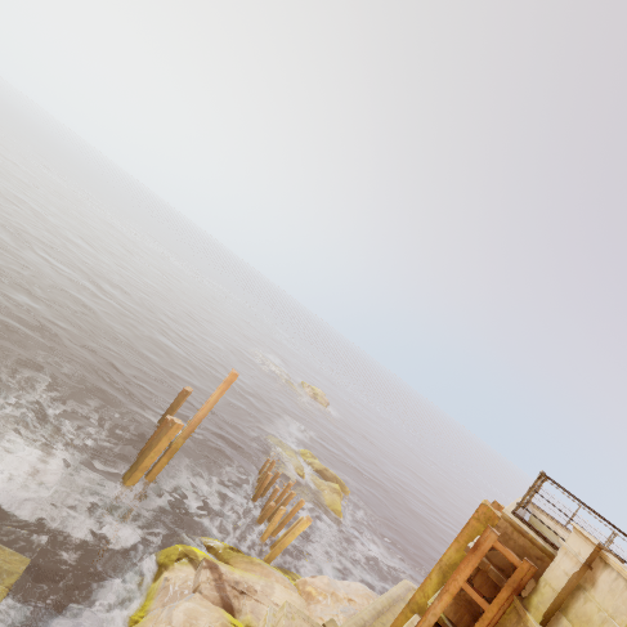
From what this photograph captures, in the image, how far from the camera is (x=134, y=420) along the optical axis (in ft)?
68.6

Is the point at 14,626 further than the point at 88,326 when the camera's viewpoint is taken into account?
No

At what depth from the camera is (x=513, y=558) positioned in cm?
687

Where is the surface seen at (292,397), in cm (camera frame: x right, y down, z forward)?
(-218, 956, 4671)

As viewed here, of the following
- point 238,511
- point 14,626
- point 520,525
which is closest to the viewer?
point 520,525

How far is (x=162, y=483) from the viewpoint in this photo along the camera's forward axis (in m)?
17.8

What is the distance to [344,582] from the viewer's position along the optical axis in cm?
1467

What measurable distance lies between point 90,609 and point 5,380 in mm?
10321

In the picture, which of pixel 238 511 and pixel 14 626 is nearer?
pixel 14 626

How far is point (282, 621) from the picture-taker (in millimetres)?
9235

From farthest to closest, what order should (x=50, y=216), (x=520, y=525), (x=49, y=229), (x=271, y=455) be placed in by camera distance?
(x=50, y=216), (x=49, y=229), (x=271, y=455), (x=520, y=525)

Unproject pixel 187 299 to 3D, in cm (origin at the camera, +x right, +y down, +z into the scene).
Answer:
(-1783, -191, 5992)

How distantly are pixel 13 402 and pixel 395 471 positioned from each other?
42.9 meters

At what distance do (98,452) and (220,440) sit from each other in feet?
30.0

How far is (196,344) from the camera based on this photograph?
1628 inches

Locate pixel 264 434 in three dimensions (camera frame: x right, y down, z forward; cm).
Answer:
(-359, 919, 3124)

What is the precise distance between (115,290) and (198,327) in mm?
11250

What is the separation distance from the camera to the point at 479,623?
22.2ft

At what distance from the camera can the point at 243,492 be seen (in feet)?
70.7

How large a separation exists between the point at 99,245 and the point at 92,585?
48841 millimetres

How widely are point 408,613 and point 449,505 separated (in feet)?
167

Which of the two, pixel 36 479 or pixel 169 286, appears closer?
pixel 36 479

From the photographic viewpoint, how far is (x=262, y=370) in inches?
1949
